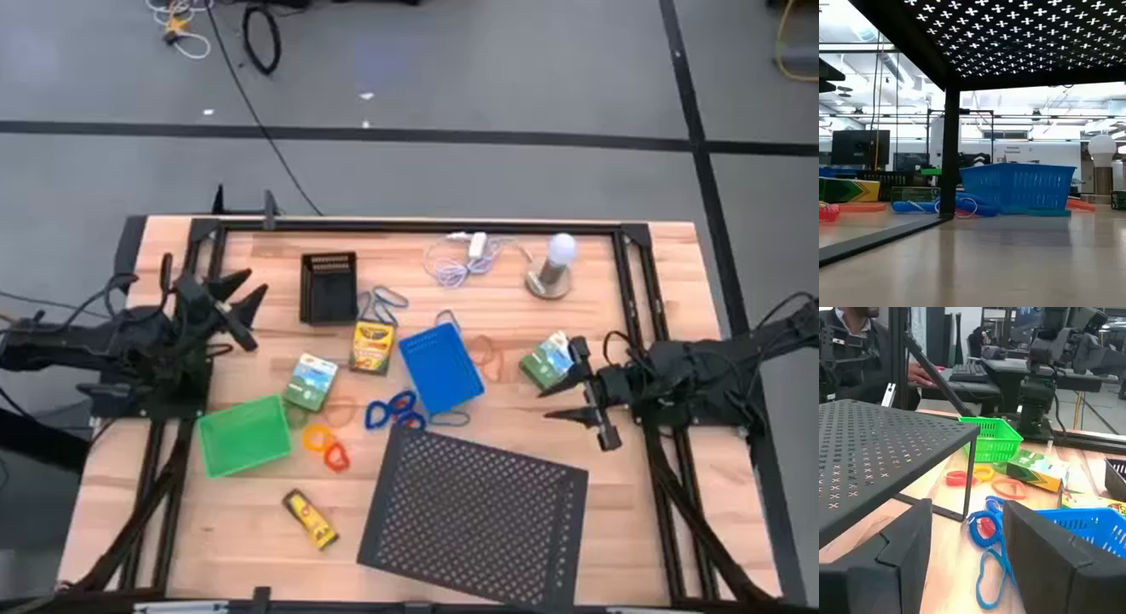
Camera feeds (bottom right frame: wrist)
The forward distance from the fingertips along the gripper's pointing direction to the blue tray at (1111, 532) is 18 centimetres.
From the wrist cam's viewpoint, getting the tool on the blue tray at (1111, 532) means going down.
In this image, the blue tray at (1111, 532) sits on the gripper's right.
